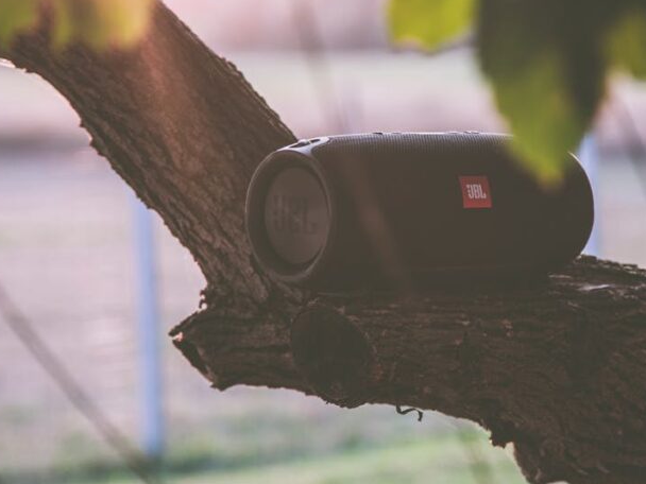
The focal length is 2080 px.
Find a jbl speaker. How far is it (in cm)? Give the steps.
Location: (412, 211)
Edge pixels: (249, 211), (592, 211)
Size in pixels = 592 - 249 = 343 px
True size ≈ 28.2 cm
Depth = focal length * true size / size in pixels = 2080 * 28.2 / 343 = 171.0 cm
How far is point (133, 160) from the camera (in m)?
1.787
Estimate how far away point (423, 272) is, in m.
1.693
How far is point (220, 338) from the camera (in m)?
1.805
